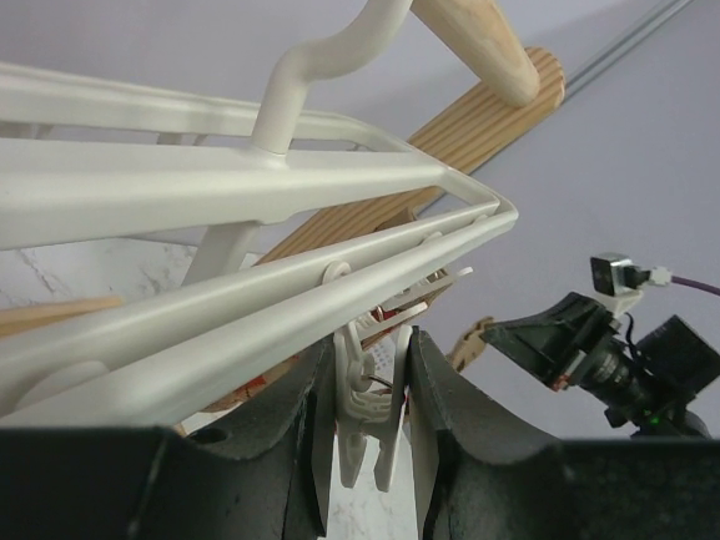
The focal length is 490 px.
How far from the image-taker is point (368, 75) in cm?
68.0

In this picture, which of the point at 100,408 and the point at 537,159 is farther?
the point at 537,159

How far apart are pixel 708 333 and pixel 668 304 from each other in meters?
0.072

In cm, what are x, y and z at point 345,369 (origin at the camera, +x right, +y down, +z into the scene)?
(-0.4, 2.8, 13.7)

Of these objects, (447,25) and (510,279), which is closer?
(447,25)

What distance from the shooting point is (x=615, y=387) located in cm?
48.9

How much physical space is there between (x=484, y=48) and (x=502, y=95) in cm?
9.1

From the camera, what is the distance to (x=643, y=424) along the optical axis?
496 millimetres

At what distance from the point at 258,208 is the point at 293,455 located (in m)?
0.084

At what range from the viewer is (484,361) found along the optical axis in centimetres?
97.3

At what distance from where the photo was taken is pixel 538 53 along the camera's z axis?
32.8cm

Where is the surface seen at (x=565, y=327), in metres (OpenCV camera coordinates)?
(0.210, 0.059, 0.489)

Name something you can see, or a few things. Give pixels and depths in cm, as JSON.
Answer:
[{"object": "white clip", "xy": [372, 408], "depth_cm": 13.8}]

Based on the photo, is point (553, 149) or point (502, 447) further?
point (553, 149)

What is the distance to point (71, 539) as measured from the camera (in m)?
0.030

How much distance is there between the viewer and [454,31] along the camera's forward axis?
0.206 metres

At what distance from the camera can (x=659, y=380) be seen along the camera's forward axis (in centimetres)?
48.6

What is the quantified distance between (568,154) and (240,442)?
38.21 inches
